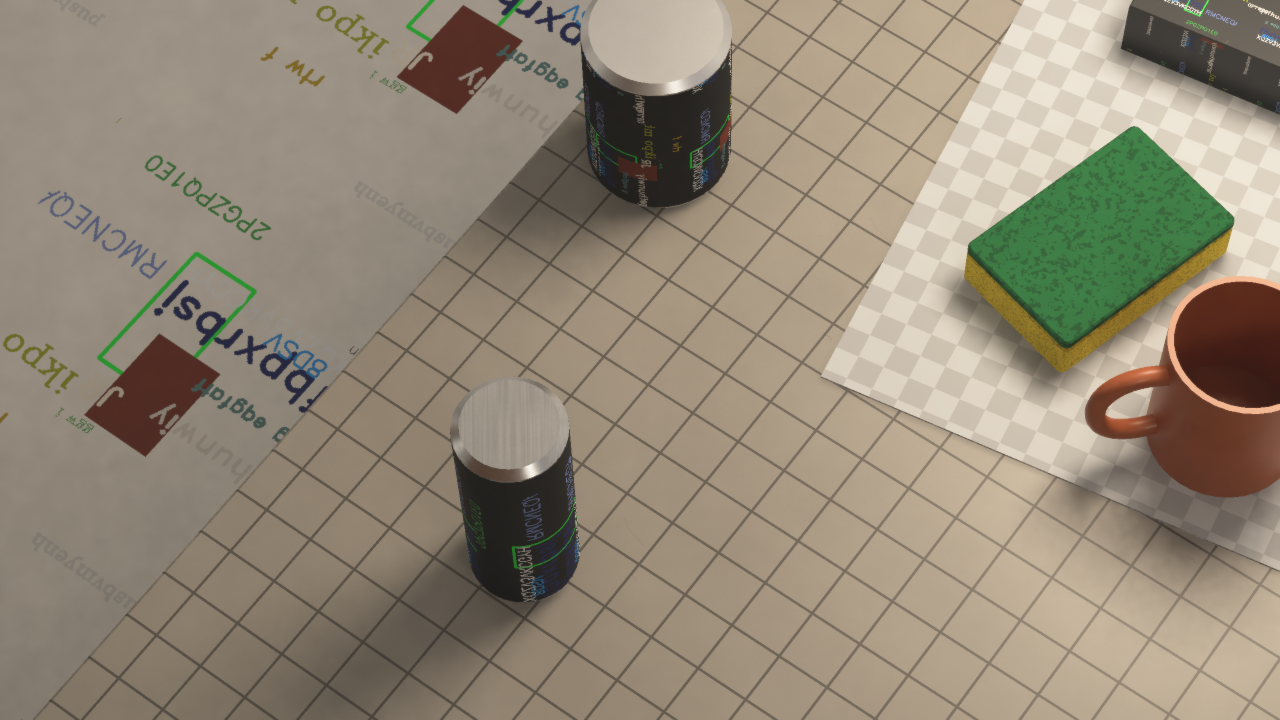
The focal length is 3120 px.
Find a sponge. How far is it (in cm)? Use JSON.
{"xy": [1098, 248], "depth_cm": 154.0}
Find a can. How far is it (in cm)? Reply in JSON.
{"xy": [516, 488], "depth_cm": 137.9}
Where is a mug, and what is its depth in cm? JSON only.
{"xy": [1229, 369], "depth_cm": 153.5}
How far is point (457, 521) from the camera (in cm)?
150.9
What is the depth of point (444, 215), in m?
2.536
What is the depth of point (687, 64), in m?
1.504
